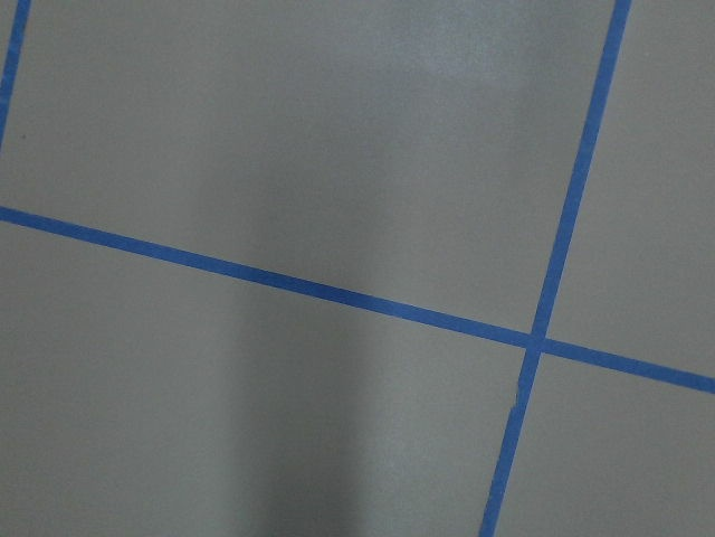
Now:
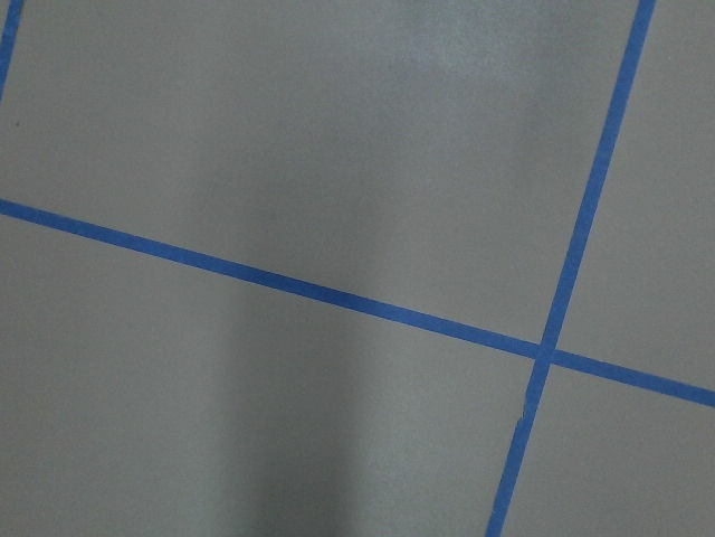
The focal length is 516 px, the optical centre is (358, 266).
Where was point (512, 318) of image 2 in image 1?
[503, 309]
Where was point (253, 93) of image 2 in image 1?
[247, 100]
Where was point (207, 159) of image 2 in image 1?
[205, 165]
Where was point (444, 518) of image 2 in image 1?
[443, 504]
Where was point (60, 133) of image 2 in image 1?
[65, 144]
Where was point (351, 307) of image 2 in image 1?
[347, 303]
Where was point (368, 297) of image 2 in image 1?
[363, 292]
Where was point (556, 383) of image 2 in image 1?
[547, 371]
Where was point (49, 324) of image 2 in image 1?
[59, 328]
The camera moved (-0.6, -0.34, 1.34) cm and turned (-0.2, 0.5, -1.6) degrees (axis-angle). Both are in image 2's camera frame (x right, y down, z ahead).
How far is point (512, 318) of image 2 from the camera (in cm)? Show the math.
Same point in image 1: (503, 309)
Lens distortion: small
With the camera's turn undone = (503, 309) rotated by (0.2, -0.5, 1.6) degrees = (497, 311)
Parallax in x = 497 - 512 = -15 px
Pixels from centre = 497 - 358 = 139 px
Depth = (focal length * move right - pixels from centre * move ahead) / parallax = (516 * (-0.6) - 139 * 1.34) / (-15) = (-309.6 - 186.26) / (-15) = -495.86 / (-15) = 33.1 cm
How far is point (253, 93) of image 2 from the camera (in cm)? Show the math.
Same point in image 1: (247, 100)
Lens distortion: small
With the camera's turn undone = (247, 100) rotated by (0.2, -0.5, 1.6) degrees = (247, 95)
Parallax in x = 247 - 253 = -6 px, too small to triangulate
Depth ~ 33.8 cm
